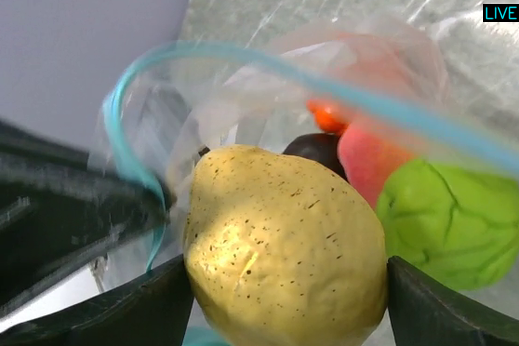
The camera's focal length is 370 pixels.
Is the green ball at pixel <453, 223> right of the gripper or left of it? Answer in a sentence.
Horizontally, the green ball at pixel <453, 223> is offset from the gripper to the right.

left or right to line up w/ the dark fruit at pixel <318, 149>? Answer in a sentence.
To bring the tool in line with the dark fruit at pixel <318, 149>, nudge it right.

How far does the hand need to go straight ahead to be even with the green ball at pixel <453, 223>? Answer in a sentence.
The approach depth from the fingertips to the green ball at pixel <453, 223> is about 1.1 inches.

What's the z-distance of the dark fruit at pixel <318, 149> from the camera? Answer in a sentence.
The dark fruit at pixel <318, 149> sits 11.1 inches from the camera.

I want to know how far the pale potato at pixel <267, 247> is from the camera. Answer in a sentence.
The distance between the lens and the pale potato at pixel <267, 247> is 4.3 inches.

